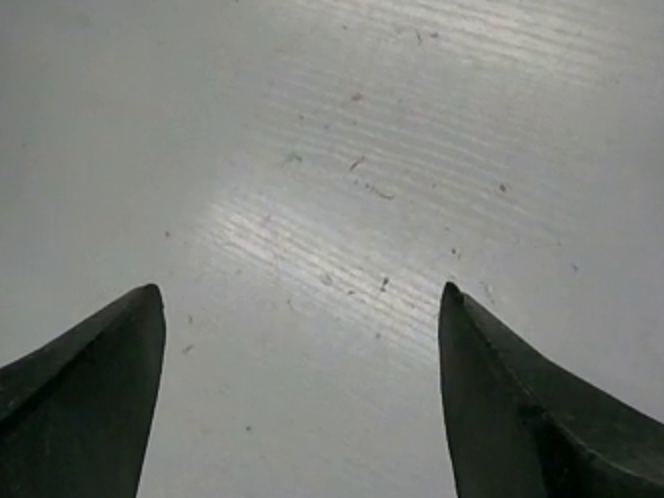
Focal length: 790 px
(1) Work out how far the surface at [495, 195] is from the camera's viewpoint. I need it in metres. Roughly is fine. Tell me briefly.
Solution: About 0.31 m from the camera.
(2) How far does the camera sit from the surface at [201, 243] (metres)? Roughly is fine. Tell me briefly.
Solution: Estimated at 0.37 m.
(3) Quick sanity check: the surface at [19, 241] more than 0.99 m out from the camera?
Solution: Nope
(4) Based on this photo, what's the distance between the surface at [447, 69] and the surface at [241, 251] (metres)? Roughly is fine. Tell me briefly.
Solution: ~0.12 m
